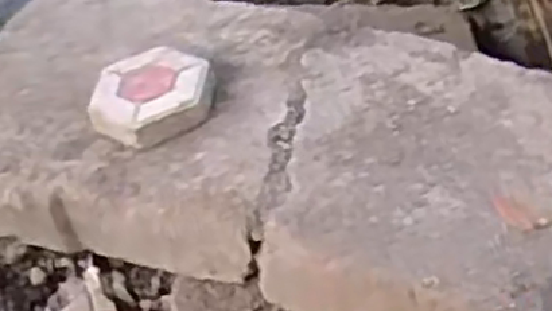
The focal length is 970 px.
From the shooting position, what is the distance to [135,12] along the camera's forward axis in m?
1.922

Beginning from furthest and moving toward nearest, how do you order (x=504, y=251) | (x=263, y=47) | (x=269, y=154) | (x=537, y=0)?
(x=537, y=0)
(x=263, y=47)
(x=269, y=154)
(x=504, y=251)

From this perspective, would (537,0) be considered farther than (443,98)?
Yes

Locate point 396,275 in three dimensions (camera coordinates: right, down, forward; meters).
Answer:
(0.174, 0.173, 1.402)

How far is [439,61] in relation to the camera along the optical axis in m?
1.783

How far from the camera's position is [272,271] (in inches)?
57.74

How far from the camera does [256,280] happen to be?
60.63 inches

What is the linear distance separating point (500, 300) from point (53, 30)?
1014mm

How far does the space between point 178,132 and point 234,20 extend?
1.081 feet

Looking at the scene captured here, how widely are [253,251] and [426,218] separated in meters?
0.268

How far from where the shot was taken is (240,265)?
1.540 meters

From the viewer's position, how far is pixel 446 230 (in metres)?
1.467

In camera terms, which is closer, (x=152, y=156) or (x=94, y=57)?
(x=152, y=156)

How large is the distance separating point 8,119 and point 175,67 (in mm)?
322

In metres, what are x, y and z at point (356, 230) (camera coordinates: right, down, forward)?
(0.119, 0.112, 1.443)

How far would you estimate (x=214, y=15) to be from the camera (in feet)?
6.280

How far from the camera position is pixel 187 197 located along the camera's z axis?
1505 millimetres

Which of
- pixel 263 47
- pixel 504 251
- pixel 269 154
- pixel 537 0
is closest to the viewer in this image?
pixel 504 251

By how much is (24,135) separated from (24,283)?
10.19 inches

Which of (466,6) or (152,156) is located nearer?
(152,156)

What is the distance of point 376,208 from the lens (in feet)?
4.877

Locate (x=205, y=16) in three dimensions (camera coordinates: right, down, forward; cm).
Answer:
(-13.9, -27.3, 191.6)

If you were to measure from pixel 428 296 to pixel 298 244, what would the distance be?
20.5cm
